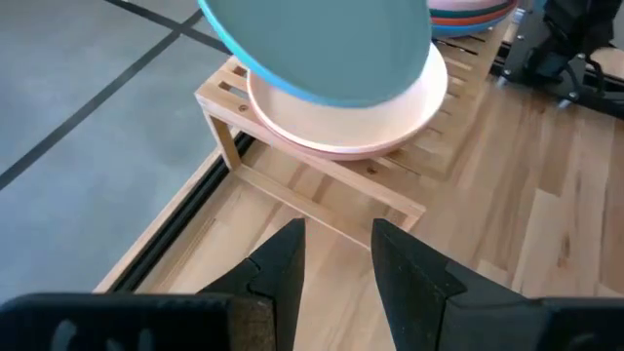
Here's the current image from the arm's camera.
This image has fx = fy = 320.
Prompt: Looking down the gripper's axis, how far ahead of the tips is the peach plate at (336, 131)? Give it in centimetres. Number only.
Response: 17.7

